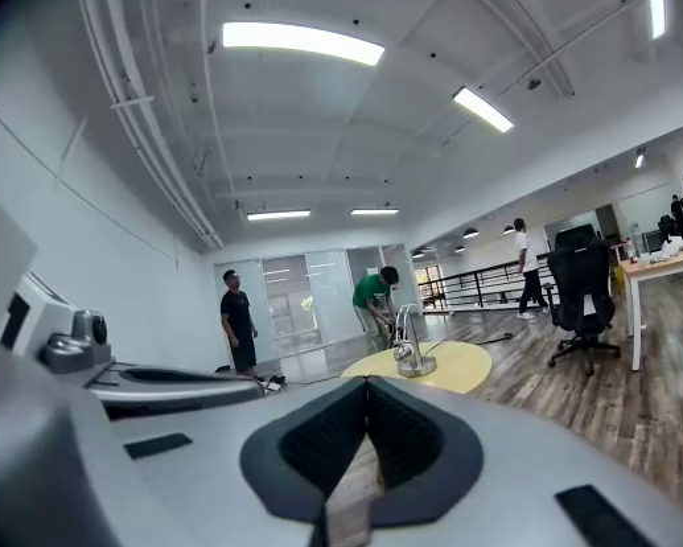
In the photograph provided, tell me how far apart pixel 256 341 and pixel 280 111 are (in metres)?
4.558

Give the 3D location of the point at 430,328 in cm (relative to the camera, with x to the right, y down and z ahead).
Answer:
(191.3, 120.0, 397.3)

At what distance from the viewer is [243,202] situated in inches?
169.71

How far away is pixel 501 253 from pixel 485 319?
8.899 ft

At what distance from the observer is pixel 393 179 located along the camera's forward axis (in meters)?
4.784

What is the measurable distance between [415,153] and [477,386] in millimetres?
4664

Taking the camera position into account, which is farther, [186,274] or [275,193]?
[275,193]

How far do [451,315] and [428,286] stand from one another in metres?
1.333

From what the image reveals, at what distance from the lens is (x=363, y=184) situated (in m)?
4.761

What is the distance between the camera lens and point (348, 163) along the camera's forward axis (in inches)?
157.72

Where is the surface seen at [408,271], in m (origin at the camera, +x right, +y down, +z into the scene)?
(2.020, -0.066, 5.755)

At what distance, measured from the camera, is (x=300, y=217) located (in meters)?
5.247

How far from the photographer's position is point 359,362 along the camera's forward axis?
0.927 meters

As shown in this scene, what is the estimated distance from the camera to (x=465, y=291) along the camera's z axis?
15.881 feet

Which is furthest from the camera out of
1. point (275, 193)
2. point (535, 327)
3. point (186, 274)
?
point (275, 193)

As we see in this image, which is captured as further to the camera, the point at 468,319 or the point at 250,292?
the point at 250,292

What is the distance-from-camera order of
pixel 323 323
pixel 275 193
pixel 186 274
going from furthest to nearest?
pixel 323 323
pixel 275 193
pixel 186 274

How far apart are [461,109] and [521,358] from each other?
3.937m

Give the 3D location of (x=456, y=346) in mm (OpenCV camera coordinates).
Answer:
(515, 334, 777)

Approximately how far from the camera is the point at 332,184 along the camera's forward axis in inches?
177.48

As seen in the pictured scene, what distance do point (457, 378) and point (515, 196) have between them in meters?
4.148

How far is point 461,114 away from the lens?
2630 millimetres

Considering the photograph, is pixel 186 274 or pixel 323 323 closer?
pixel 186 274
